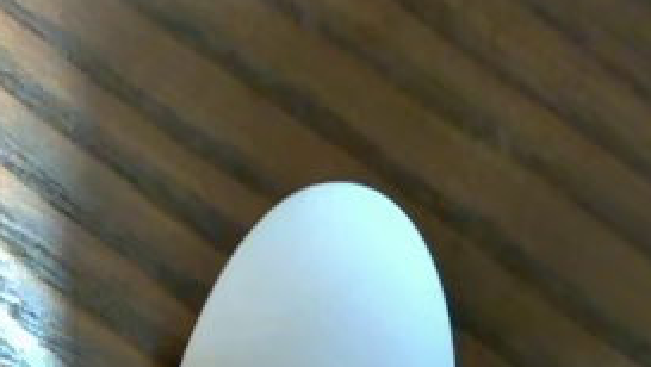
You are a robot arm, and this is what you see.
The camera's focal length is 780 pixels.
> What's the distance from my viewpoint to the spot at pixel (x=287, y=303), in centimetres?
9.0 centimetres
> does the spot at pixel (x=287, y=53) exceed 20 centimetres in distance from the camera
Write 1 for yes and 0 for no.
0
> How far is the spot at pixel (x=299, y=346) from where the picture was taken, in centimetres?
9.0 centimetres
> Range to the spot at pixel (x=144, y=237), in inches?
3.7 inches
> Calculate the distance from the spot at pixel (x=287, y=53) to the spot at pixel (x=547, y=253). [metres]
0.040 metres
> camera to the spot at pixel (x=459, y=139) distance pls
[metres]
0.094 metres
